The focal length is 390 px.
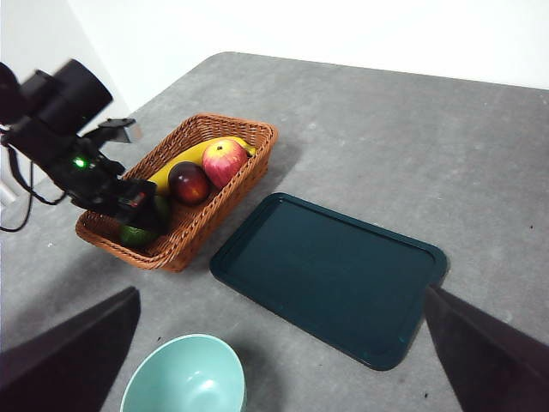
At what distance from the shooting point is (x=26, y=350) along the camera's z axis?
8.3cm

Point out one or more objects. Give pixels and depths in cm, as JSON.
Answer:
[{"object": "red-orange apple-like fruit", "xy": [224, 160], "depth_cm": 57.8}, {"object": "dark teal rectangular tray", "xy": [330, 275], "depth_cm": 47.6}, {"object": "grey table", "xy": [386, 138], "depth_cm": 64.2}]

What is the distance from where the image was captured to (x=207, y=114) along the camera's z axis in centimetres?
69.2

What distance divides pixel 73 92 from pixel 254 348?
0.344 meters

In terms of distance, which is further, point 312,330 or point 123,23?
point 123,23

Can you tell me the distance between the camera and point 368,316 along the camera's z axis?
1.404 feet

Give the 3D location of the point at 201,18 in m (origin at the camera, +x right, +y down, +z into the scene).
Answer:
(-0.204, -0.474, 0.987)

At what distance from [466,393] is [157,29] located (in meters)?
1.204

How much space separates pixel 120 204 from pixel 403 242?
1.182 ft

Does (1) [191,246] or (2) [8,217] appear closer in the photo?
(1) [191,246]

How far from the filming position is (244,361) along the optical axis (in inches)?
16.85

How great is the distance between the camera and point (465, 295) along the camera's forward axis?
1.395 feet

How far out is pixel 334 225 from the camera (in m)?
0.530

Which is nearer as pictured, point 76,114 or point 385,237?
point 76,114

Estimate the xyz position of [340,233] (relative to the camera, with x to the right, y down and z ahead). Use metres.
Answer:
(0.079, 0.039, 0.517)

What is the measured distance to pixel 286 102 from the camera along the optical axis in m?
0.788

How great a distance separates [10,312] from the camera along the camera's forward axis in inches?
21.67

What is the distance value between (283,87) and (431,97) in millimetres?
306
